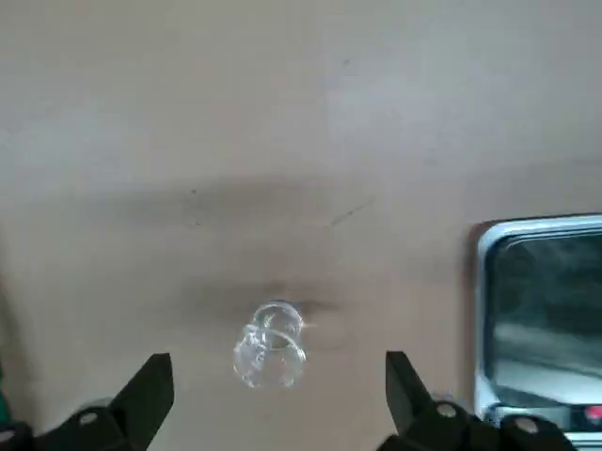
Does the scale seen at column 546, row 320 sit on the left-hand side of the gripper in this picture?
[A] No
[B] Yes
A
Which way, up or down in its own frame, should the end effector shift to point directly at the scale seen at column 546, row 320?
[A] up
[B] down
B
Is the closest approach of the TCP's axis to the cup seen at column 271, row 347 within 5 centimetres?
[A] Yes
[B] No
B
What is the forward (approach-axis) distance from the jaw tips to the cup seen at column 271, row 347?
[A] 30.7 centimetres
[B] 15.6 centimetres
B
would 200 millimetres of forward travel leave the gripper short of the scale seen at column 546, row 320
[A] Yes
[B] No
B
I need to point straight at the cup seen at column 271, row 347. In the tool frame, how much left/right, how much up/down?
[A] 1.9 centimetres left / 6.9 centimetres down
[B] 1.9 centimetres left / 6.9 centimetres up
A
